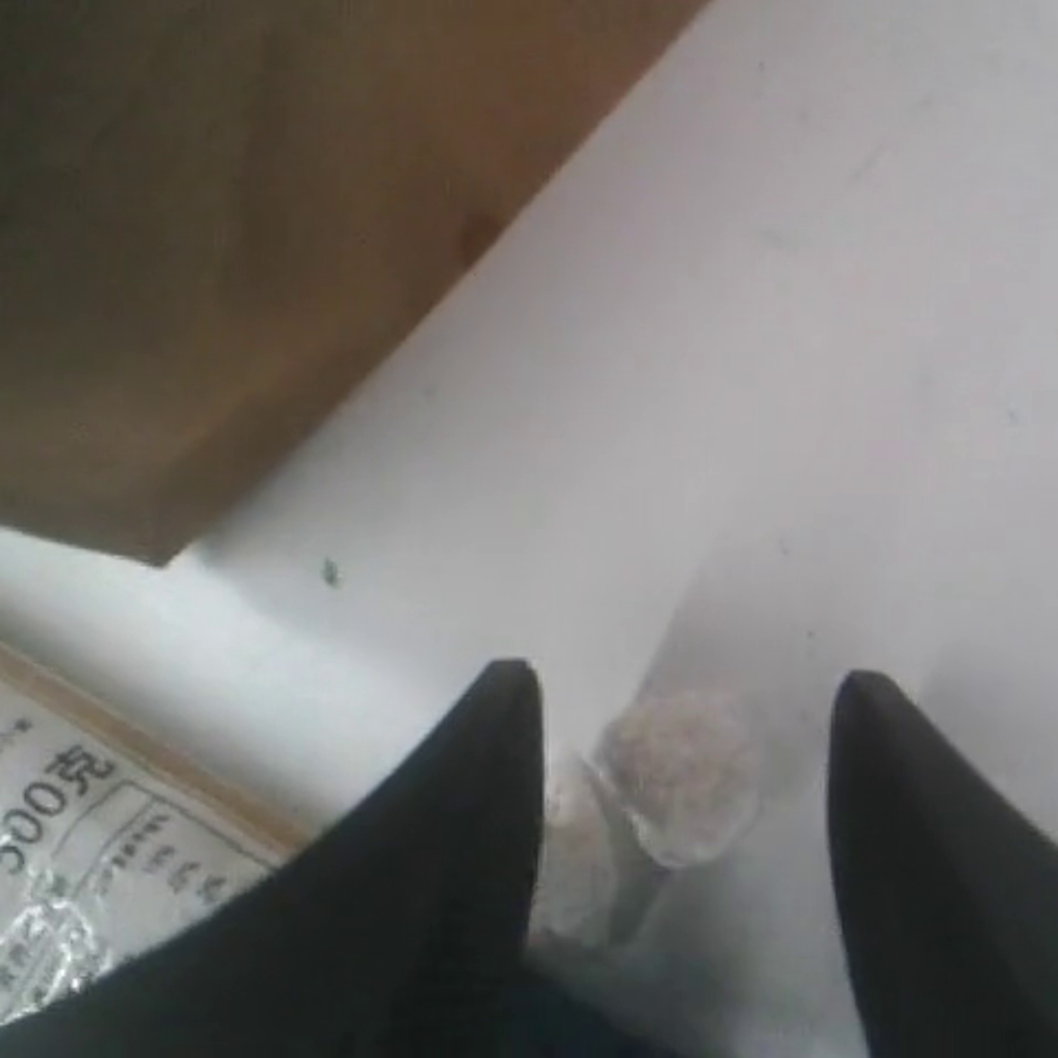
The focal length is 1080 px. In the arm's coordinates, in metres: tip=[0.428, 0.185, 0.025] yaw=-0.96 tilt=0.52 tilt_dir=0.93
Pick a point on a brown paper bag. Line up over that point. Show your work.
Brown paper bag: at (239, 188)
Spot straight below the gripper: (698, 753)
Offset right in the image ≈ -0.041 m
Offset up in the image ≈ 0.058 m
Image right, in the arm's axes = (cos(yaw), sin(yaw)) = (cos(-0.96), sin(-0.96)) = (0.574, -0.819)
Image up, in the arm's axes = (-sin(yaw), cos(yaw)) = (0.819, 0.574)
Move = offset right × image right + offset up × image up = -0.041 × (0.574, -0.819) + 0.058 × (0.819, 0.574) = (0.024, 0.067) m
Goal = tip + move = (0.428, 0.185) + (0.024, 0.067) = (0.452, 0.252) m
Distance to move = √(0.024² + 0.067²) = 0.071 m
Lined up before moving (within 0.02 m)? 0.071 ≥ 0.02, so no
